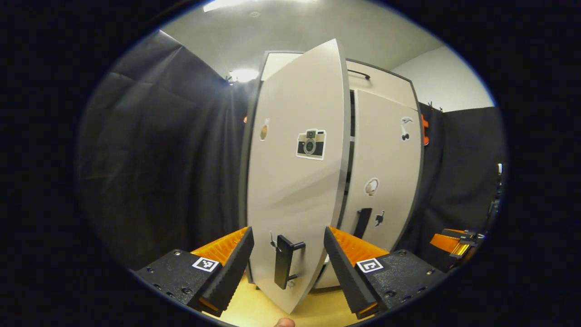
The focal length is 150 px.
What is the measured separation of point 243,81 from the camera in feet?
3.161

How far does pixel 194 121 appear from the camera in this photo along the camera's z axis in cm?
61.2

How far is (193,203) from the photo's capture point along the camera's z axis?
672mm

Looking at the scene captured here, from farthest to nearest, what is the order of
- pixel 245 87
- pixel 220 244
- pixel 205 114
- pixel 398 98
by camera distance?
pixel 245 87, pixel 205 114, pixel 398 98, pixel 220 244

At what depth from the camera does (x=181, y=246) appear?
52.3 cm

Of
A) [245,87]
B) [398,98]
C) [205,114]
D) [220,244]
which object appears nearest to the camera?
[220,244]

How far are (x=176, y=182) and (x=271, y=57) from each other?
722 millimetres

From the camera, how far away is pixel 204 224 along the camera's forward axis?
739 millimetres

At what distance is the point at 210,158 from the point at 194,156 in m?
0.145

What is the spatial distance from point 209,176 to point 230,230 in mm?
512

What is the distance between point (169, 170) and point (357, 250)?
2.418 ft

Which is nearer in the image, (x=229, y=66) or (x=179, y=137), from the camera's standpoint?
(x=179, y=137)

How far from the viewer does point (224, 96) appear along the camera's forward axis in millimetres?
809

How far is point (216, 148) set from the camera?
2.778 ft

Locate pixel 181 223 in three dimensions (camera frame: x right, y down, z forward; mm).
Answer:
(-580, 350, 560)

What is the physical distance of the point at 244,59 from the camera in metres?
0.808

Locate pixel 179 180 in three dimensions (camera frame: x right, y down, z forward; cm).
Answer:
(-55.0, 8.7, 57.1)

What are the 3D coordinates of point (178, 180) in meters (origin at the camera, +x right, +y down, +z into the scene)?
(-0.551, 0.083, 0.558)

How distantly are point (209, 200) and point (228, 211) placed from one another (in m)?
0.212

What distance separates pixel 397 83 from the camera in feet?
1.082

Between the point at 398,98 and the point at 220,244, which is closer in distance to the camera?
the point at 220,244

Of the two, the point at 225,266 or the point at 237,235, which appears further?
the point at 237,235

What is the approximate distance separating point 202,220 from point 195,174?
0.339 m
